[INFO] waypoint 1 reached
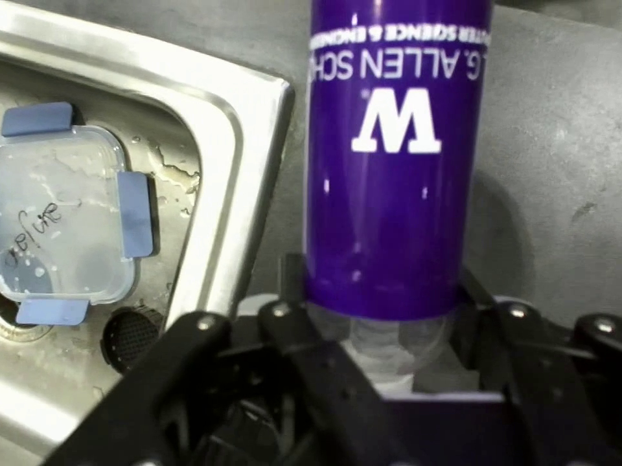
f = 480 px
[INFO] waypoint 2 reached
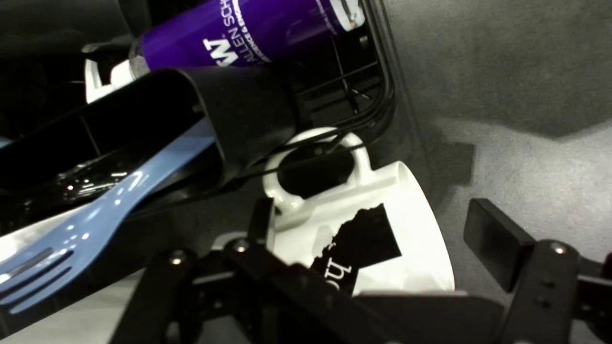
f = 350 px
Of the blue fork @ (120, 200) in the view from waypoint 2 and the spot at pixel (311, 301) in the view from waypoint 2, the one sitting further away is the blue fork @ (120, 200) in the view from waypoint 2.
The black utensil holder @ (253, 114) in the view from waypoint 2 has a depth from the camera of 17.5 centimeters.
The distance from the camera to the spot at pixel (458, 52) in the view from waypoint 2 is 24.1 centimeters.
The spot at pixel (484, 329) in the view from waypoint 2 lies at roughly 8.2 centimeters from the camera.
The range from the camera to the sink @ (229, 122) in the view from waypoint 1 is 27.8 centimeters.
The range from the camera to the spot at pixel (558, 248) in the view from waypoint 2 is 11.3 centimeters.
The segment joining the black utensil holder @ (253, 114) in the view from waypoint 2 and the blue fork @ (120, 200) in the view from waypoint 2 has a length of 7.6 centimeters.
